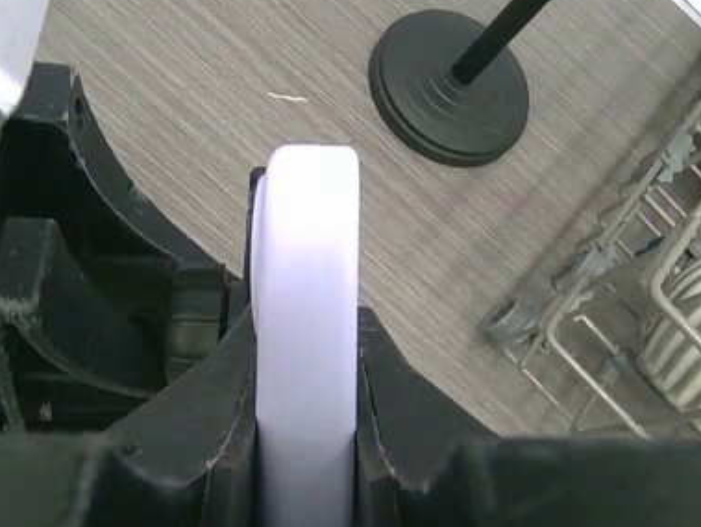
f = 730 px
Given the spot at (69,354) and the spot at (483,374), return the one farther from the camera. -> The spot at (483,374)
What's the distance to the spot at (505,296) from the camera position in inches? -> 17.5 inches
Of the spot at (515,318) and the spot at (147,228), which is a longer way from the camera? -> The spot at (515,318)
Not the pixel distance, the real one: how far is the spot at (505,296) from the spot at (69,354) in inches? -> 13.2 inches
